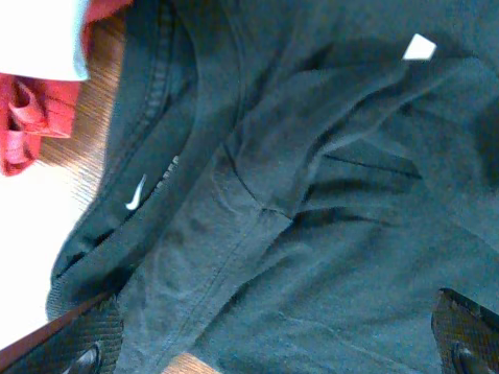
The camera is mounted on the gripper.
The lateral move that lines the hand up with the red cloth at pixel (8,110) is 114 mm left.
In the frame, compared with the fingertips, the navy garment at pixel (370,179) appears higher.
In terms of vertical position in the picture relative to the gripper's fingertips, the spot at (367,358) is further down.
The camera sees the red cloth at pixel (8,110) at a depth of 142 mm.
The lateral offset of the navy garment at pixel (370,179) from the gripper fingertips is 46 mm right.
